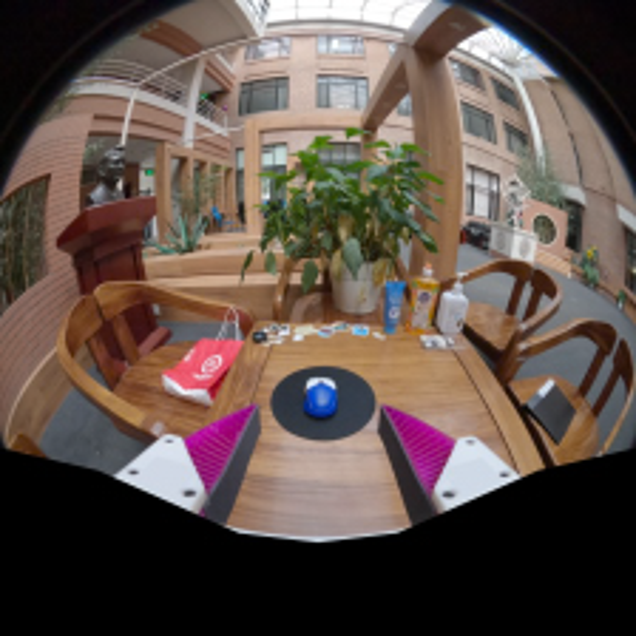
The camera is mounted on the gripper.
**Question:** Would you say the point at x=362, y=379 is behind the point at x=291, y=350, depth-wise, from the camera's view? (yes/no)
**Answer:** No

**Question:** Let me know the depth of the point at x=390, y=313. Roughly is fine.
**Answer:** Approx. 70 centimeters

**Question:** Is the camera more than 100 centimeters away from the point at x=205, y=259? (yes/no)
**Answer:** Yes

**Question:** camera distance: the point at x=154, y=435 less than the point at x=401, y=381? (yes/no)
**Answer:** Yes

